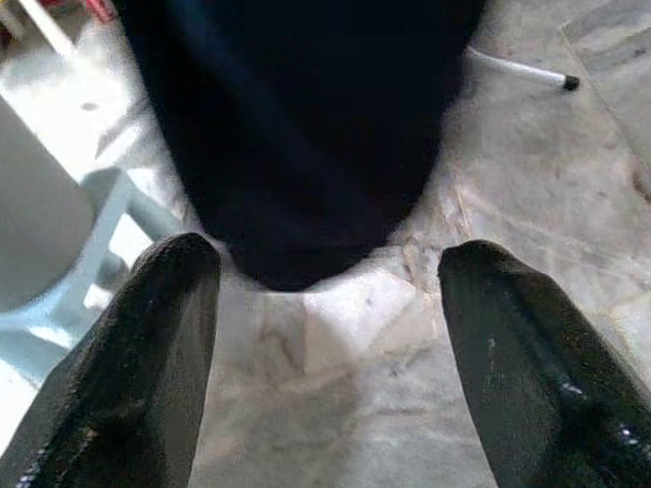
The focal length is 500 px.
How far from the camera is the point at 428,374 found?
77.9 centimetres

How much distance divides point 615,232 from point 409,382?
0.408m

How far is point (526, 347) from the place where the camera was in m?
0.066

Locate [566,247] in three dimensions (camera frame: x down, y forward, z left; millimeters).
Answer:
(6, 812, -392)

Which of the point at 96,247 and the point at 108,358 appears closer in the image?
the point at 108,358

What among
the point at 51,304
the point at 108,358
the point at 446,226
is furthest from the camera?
the point at 446,226

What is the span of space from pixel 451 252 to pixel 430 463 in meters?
0.701

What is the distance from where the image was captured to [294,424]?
2.640 feet

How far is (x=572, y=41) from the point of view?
1.084 metres

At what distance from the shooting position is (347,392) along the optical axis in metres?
0.805

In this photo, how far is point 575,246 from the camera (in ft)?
2.652

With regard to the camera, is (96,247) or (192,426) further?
(96,247)

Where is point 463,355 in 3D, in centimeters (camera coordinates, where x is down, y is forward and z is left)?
(2.0, 8.8, -2.5)

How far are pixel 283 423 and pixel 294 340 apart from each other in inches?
5.56

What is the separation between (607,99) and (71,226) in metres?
0.979

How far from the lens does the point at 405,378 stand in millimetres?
786

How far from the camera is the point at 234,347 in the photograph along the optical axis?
2.983ft

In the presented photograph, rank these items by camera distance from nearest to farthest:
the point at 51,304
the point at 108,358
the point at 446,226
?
1. the point at 108,358
2. the point at 51,304
3. the point at 446,226

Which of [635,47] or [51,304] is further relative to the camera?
[635,47]

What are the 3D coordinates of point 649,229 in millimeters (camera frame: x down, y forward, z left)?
(-24, 789, -512)

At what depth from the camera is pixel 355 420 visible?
77.8cm

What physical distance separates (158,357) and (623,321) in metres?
0.808

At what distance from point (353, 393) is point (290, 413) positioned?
0.110m
